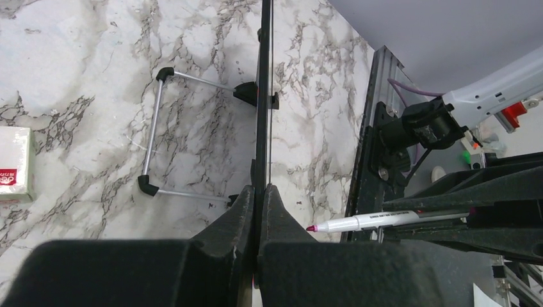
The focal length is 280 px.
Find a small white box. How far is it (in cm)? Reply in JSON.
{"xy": [17, 151], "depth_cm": 21.1}
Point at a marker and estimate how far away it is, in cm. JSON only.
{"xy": [372, 220], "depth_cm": 17.7}
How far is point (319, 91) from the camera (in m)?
0.522
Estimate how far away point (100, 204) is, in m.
0.260
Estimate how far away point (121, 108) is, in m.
0.300
